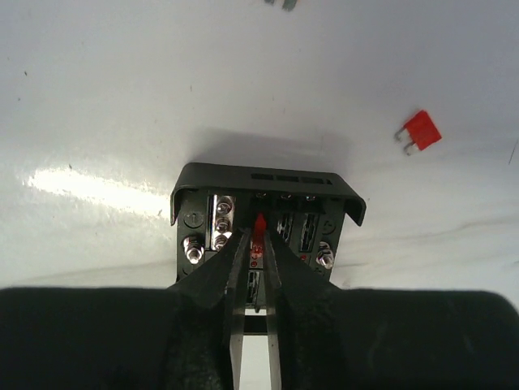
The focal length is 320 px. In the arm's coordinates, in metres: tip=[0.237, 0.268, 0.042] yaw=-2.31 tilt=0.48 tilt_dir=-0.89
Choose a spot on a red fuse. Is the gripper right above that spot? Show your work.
Red fuse: pixel (418, 133)
Going straight down, the gripper lands at: (249, 234)
Gap right in the picture ≈ 0.092 m
Gap up in the picture ≈ 0.040 m
Picture right, in the arm's axes = (cos(yaw), sin(yaw)) = (cos(-2.31), sin(-2.31)) = (-0.674, -0.739)
Picture up, in the arm's axes = (-sin(yaw), cos(yaw)) = (0.739, -0.674)
Move = gap right · picture right + gap up · picture up = 0.092 · (-0.674, -0.739) + 0.040 · (0.739, -0.674) = (-0.032, -0.095) m
Goal = tip + move = (0.237, 0.268) + (-0.032, -0.095) = (0.205, 0.173) m
Length of the move = √((-0.032)² + (-0.095)²) = 0.100 m
Lined up (within 0.02 m)? 0.100 ≥ 0.02, so no
